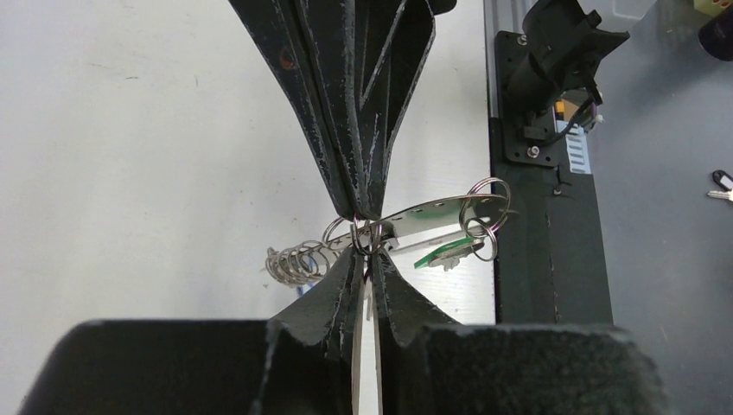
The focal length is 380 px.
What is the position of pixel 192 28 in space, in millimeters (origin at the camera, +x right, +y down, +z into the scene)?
(-214, -218, 445)

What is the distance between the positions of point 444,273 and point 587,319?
16.2 cm

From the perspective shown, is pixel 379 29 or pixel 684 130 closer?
pixel 379 29

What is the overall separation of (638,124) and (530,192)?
204 millimetres

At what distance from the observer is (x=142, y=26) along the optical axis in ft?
1.43

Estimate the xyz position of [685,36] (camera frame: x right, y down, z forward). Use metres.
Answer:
(0.477, -0.264, 0.563)

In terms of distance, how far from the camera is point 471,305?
1.258ft

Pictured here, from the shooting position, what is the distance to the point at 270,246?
372 mm

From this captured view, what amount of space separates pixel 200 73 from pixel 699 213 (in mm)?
629

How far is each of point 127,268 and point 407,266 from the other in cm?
26.9

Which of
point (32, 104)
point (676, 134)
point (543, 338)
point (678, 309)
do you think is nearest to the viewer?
point (543, 338)

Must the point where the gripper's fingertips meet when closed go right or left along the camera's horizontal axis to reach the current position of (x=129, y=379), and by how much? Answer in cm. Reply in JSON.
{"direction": "left", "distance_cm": 1.8}

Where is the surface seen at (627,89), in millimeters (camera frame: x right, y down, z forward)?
(355, -167, 513)

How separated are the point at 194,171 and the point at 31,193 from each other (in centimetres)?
14.9

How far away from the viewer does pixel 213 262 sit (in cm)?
36.2

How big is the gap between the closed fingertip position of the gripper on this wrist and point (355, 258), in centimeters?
2.2

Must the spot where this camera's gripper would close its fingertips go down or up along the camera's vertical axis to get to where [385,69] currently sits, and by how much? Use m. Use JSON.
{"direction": "up", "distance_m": 0.069}

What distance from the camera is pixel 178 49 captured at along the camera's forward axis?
1.417 ft

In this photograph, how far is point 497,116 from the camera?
1.532ft

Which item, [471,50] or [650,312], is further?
[471,50]

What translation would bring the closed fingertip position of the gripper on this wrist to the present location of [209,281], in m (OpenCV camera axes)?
(-0.152, 0.049, 0.207)

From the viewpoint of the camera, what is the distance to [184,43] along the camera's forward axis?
17.16 inches

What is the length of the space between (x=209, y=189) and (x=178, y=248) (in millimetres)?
66

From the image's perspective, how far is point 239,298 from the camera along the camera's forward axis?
1.164 feet

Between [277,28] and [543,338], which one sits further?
[277,28]

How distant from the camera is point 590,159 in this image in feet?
1.53

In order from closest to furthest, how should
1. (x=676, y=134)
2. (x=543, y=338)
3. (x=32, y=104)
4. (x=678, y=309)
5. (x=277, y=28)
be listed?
(x=543, y=338) < (x=277, y=28) < (x=32, y=104) < (x=678, y=309) < (x=676, y=134)
